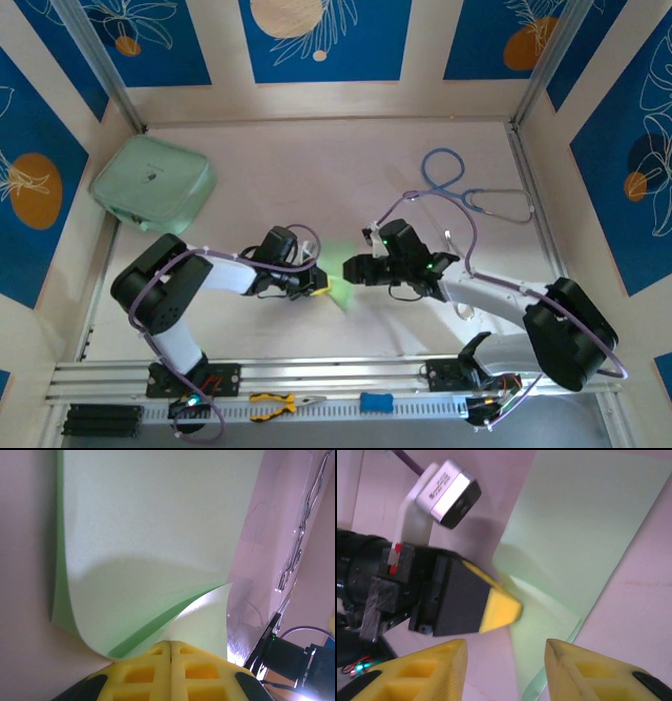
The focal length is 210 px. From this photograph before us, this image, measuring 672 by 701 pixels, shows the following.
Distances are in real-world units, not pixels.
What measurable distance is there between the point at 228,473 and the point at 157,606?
0.214ft

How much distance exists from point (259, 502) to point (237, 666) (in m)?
0.11

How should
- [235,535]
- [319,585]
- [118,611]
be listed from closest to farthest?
[118,611] → [235,535] → [319,585]

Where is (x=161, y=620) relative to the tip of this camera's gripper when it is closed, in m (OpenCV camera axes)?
(-0.004, -0.017, -0.012)

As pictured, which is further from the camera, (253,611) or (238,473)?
(253,611)

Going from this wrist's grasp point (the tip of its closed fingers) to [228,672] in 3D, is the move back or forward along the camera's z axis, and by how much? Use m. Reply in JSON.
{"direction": "back", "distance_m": 0.030}

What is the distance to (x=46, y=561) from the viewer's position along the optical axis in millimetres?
42

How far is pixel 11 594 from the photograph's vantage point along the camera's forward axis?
1.55 inches

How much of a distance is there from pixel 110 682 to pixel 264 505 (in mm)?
146

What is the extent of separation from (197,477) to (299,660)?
1.271 feet

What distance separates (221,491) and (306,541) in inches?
19.10

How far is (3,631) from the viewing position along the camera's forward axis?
4.0 centimetres

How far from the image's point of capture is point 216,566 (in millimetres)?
109

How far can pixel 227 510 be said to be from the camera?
3.91 inches

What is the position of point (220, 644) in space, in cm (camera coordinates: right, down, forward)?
(3.6, 4.7, 13.9)

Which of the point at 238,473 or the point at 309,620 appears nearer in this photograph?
the point at 238,473

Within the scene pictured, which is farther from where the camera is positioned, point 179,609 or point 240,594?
point 240,594

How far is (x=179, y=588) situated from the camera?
8.6 cm

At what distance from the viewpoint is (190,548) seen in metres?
0.08

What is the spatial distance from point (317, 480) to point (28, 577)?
37.2 cm

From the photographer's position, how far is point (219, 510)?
94 mm

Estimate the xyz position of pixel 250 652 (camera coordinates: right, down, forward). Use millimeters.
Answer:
(131, 121, 323)

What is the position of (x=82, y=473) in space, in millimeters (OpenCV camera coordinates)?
(-17, -21, 42)

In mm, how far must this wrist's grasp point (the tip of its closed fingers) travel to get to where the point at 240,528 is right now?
78

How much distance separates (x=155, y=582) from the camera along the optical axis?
0.07 metres

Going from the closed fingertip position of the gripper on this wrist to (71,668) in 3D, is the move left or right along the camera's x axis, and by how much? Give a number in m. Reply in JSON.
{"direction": "left", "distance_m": 0.028}

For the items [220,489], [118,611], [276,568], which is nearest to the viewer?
[118,611]
